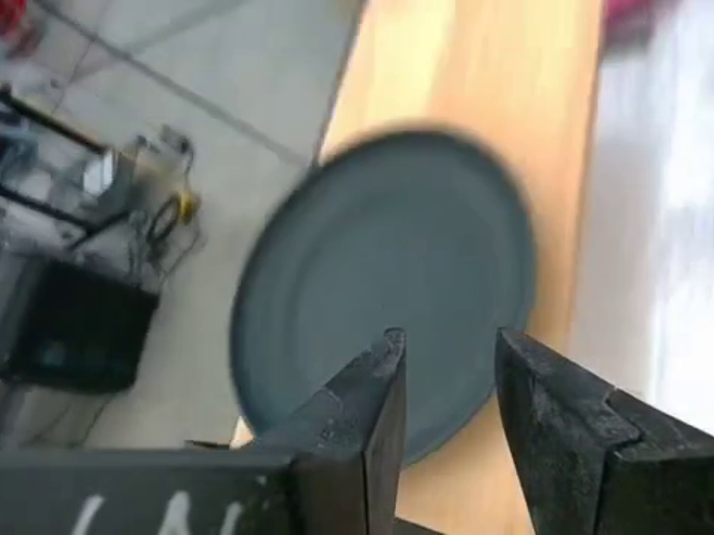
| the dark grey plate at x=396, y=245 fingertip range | 6.6 inches |
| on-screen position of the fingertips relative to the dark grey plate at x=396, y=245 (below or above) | below |
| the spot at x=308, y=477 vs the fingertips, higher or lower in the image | lower |
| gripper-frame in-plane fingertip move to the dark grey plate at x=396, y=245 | left by 0.8 inches; down by 0.9 inches |
